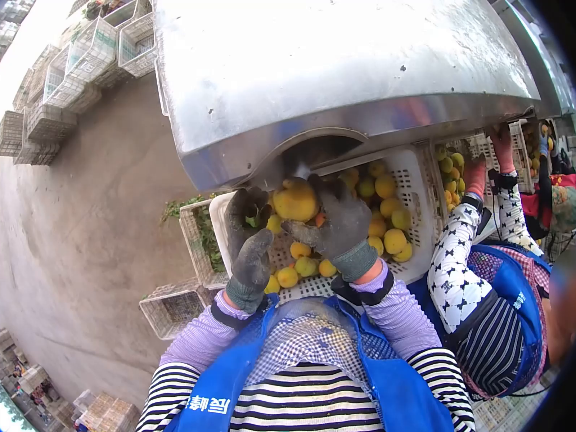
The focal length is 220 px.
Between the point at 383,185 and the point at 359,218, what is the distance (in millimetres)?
418

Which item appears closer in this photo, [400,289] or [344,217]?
[344,217]

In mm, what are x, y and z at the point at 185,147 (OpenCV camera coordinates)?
(-87, -60, 169)

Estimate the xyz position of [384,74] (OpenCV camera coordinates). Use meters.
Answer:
(0.101, -0.139, 0.172)

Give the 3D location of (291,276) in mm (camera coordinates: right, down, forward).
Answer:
(13, 183, 650)

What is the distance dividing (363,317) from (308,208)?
0.205 meters

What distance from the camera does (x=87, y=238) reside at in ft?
4.581

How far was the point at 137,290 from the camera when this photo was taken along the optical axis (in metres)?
1.606

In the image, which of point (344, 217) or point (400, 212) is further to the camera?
point (400, 212)

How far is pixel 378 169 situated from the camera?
0.632 m

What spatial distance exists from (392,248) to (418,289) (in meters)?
0.142

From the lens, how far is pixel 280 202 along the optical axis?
0.972 ft

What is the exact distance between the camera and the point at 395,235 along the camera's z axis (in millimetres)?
560

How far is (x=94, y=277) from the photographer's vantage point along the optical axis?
4.525 feet

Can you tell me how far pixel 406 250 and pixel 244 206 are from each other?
51.2 centimetres

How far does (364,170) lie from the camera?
65.7 centimetres

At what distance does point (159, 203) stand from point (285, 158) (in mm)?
1396

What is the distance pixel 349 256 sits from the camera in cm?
28.4

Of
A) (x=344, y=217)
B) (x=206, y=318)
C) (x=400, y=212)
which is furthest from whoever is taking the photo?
(x=400, y=212)

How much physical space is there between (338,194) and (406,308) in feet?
0.713

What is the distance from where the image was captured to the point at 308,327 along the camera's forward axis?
0.818 ft

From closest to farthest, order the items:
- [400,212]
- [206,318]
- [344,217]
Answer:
[344,217]
[206,318]
[400,212]
